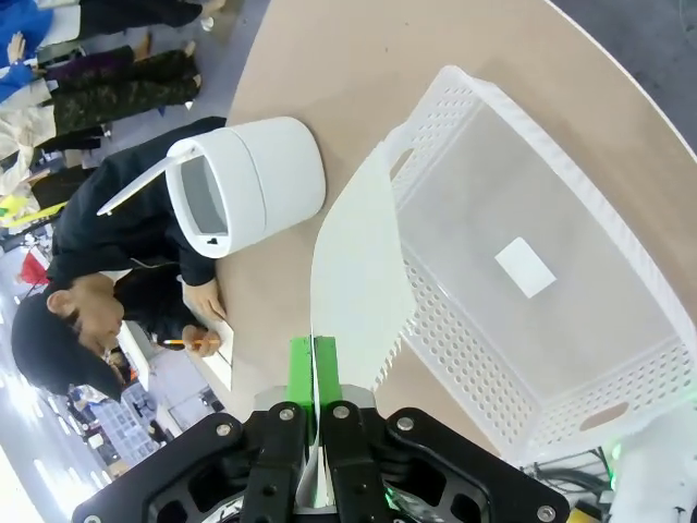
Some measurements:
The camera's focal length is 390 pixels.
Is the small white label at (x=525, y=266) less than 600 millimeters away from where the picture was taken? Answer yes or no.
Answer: Yes.
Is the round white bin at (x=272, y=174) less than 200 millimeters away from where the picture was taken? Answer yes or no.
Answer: No.
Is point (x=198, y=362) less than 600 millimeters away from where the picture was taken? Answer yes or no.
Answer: No.
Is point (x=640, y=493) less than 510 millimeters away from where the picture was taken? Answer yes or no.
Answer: Yes.
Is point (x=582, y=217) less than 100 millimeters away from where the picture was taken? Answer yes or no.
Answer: No.
